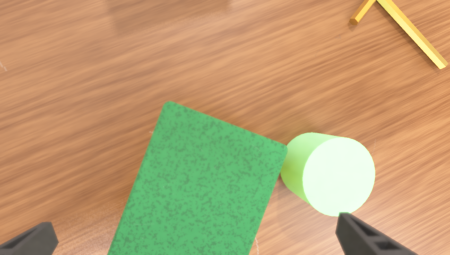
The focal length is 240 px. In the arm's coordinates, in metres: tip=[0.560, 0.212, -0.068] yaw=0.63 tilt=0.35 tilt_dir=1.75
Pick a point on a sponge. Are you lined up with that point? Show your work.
Sponge: at (198, 188)
Where the gripper would land: (194, 207)
Offset right in the picture ≈ 0.002 m
Offset up in the picture ≈ 0.007 m
Picture right, in the arm's axes = (cos(yaw), sin(yaw)) = (cos(0.63), sin(0.63)) = (0.808, 0.589)
Picture up, in the arm's axes = (-sin(yaw), cos(yaw)) = (-0.589, 0.808)
Move = offset right × picture right + offset up × picture up = 0.002 × (0.808, 0.589) + 0.007 × (-0.589, 0.808) = (-0.003, 0.007) m
Goal = tip + move = (0.560, 0.212) + (-0.003, 0.007) = (0.557, 0.219) m
Distance to move = √((-0.003)² + 0.007²) = 0.008 m
Lined up (within 0.02 m)? 0.008 < 0.02, so yes
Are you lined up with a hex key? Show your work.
Hex key: at (404, 26)
Where the gripper would land: (194, 207)
Offset right in the picture ≈ 0.132 m
Offset up in the picture ≈ 0.087 m
Picture right, in the arm's axes = (cos(yaw), sin(yaw)) = (cos(0.63), sin(0.63)) = (0.808, 0.589)
Picture up, in the arm's axes = (-sin(yaw), cos(yaw)) = (-0.589, 0.808)
Move = offset right × picture right + offset up × picture up = 0.132 × (0.808, 0.589) + 0.087 × (-0.589, 0.808) = (0.055, 0.148) m
Goal = tip + move = (0.560, 0.212) + (0.055, 0.148) = (0.615, 0.360) m
Distance to move = √(0.055² + 0.148²) = 0.158 m
Lined up (within 0.02 m)? 0.158 ≥ 0.02, so no
